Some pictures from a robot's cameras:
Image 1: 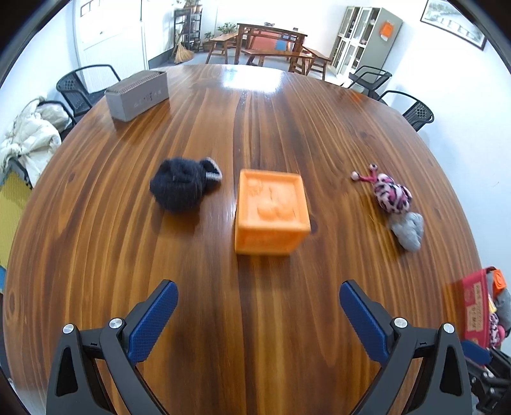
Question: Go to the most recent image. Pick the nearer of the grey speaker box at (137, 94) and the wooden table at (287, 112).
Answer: The grey speaker box.

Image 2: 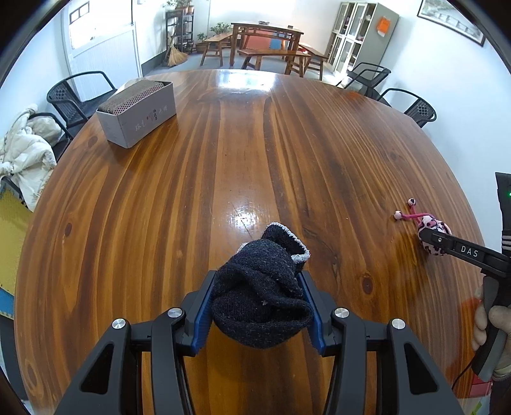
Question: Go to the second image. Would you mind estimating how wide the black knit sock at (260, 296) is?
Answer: ~4.2 cm.

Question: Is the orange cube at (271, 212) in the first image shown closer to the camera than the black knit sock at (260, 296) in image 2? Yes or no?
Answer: No.

